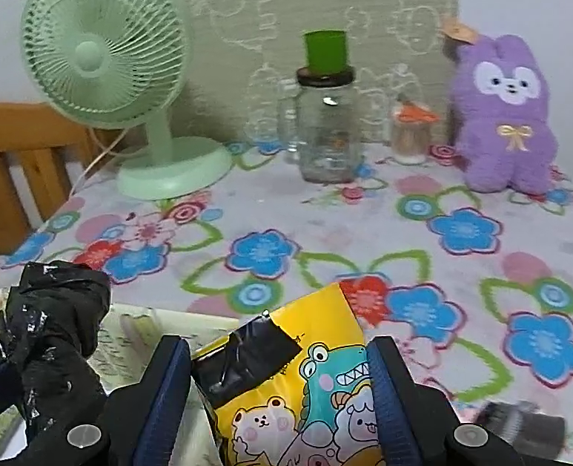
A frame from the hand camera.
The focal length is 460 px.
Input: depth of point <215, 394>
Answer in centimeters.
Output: 11.7 centimeters
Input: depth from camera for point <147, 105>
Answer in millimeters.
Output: 500 millimeters
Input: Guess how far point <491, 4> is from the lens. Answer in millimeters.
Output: 533 millimeters
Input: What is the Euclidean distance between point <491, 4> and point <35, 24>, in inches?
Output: 23.1 inches
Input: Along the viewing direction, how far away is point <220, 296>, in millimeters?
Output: 414 millimeters
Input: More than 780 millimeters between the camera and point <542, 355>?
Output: no
